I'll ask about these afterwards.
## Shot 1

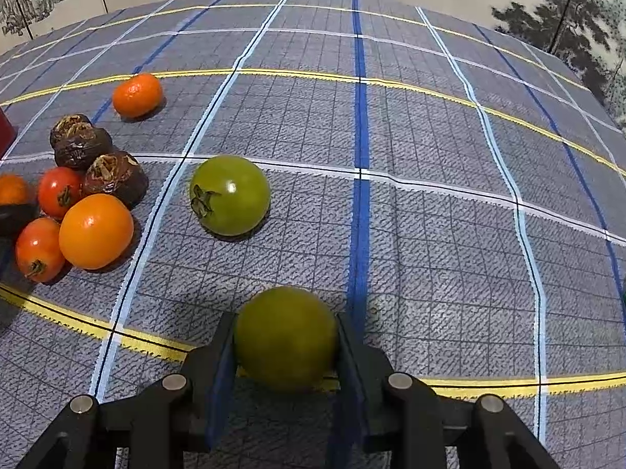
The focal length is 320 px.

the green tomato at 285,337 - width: 3.5 cm
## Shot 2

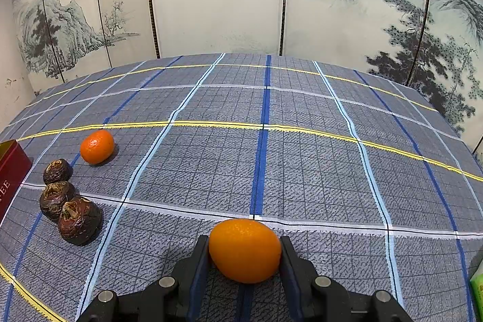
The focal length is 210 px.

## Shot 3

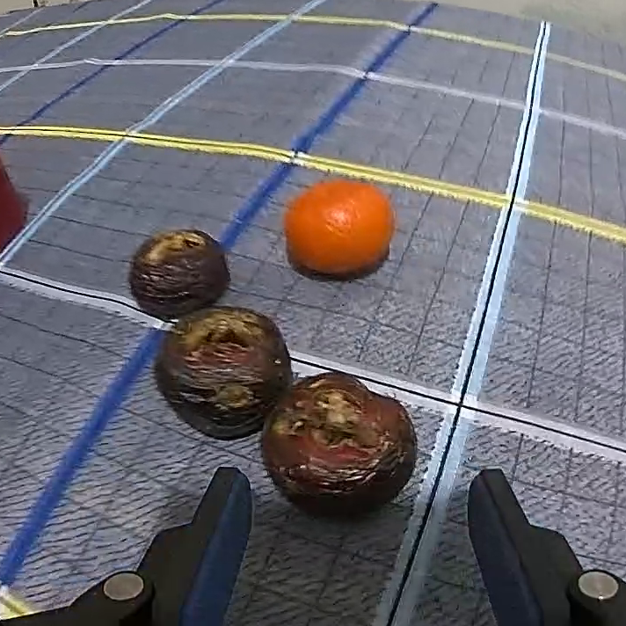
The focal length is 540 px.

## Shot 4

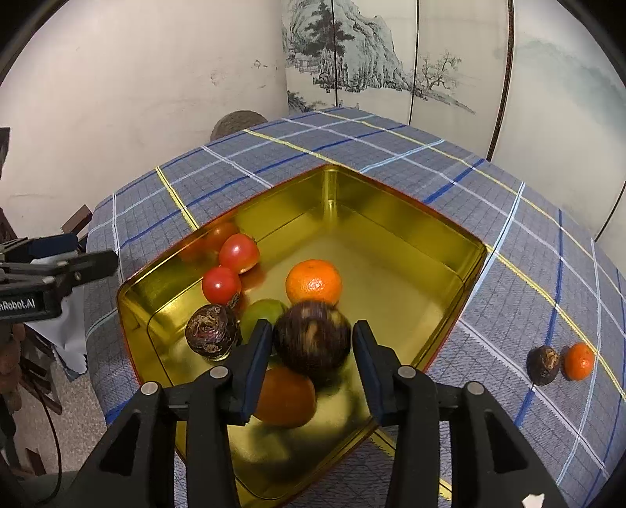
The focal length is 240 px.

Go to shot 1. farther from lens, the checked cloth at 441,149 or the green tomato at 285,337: The checked cloth
